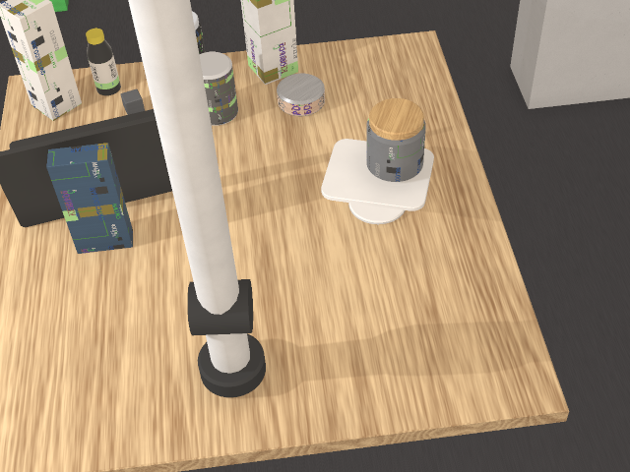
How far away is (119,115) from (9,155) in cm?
36.1

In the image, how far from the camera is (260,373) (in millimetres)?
1242

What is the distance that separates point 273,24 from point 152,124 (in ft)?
1.198

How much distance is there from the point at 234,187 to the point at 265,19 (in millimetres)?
307

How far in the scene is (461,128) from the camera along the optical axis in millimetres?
1588

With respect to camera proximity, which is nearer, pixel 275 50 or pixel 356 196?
pixel 356 196

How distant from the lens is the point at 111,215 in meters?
1.377

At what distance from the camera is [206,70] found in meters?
1.546

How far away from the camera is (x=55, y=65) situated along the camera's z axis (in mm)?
1583

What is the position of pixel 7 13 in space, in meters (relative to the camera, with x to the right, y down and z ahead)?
(-0.502, -0.364, 1.500)

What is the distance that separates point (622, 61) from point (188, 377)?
1.861 metres

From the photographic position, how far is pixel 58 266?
1415 mm

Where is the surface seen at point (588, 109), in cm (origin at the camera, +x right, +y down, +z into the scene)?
(80.9, -37.4, 272.2)

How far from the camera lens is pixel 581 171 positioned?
2.552 metres

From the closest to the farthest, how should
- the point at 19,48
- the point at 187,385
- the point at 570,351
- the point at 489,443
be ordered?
the point at 187,385 < the point at 19,48 < the point at 489,443 < the point at 570,351

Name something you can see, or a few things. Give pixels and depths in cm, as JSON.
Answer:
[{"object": "block", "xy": [132, 101], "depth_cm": 162.4}, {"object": "jar", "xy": [395, 140], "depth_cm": 133.9}]

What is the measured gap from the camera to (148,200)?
150.3cm

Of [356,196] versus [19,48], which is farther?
[19,48]
